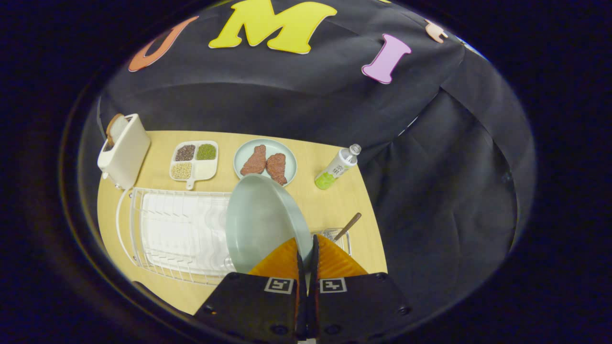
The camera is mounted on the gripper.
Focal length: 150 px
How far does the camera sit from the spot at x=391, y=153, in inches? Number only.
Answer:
35.1
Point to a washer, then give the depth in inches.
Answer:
No washer in view.
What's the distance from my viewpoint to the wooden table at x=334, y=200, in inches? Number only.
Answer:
20.9
